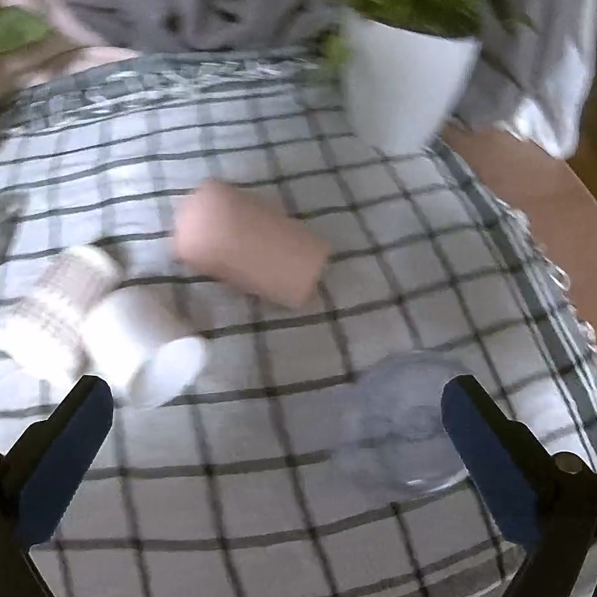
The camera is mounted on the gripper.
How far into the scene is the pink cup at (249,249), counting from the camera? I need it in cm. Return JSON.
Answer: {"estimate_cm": 27.8}
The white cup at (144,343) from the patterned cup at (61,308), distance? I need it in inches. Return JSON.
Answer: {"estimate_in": 2.8}
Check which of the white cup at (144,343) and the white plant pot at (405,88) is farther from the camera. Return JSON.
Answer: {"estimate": "white plant pot"}
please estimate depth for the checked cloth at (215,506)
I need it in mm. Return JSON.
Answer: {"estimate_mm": 228}
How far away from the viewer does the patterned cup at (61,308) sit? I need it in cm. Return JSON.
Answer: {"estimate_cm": 24.4}
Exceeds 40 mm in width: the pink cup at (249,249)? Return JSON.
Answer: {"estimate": true}
